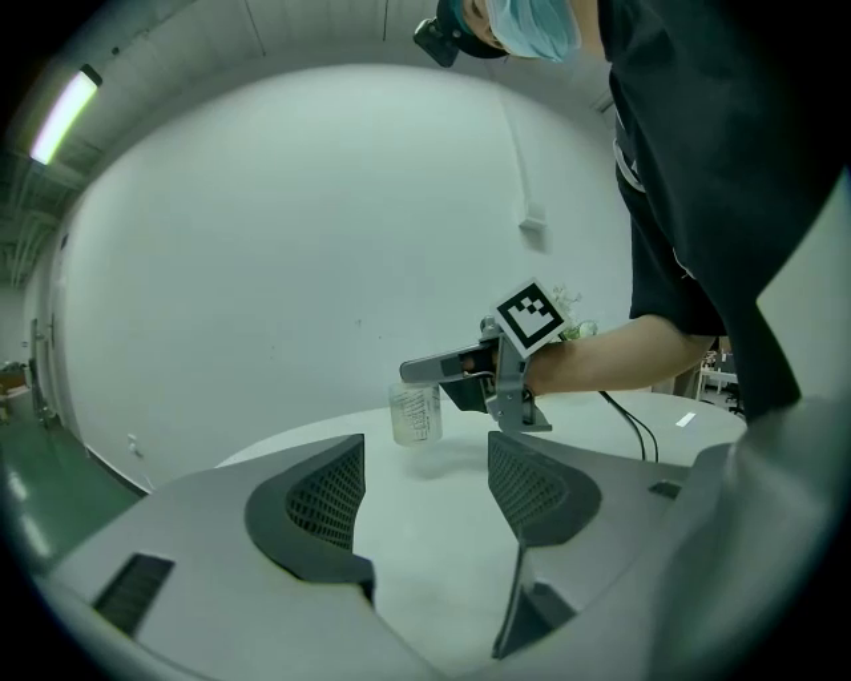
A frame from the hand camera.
What gripper opening do I need for the bottle?
Answer: approximately 0.062 metres
How far is the bottle from me, looking through this camera?
Answer: approximately 0.226 metres
